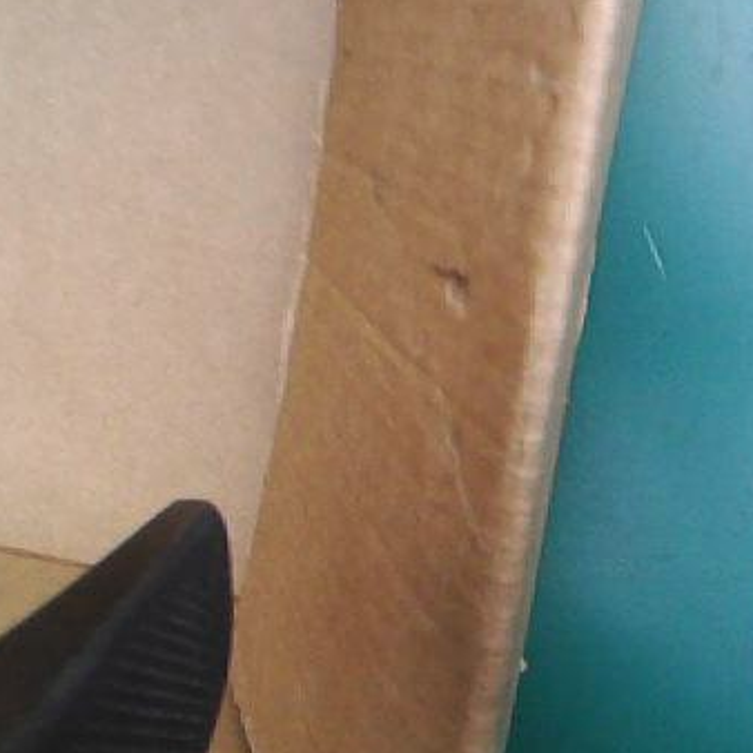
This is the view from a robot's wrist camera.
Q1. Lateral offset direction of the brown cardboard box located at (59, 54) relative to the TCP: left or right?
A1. left

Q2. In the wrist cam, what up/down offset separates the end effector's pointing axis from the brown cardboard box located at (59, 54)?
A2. 38 mm up

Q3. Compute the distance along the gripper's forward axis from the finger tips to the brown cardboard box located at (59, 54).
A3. ~130 mm

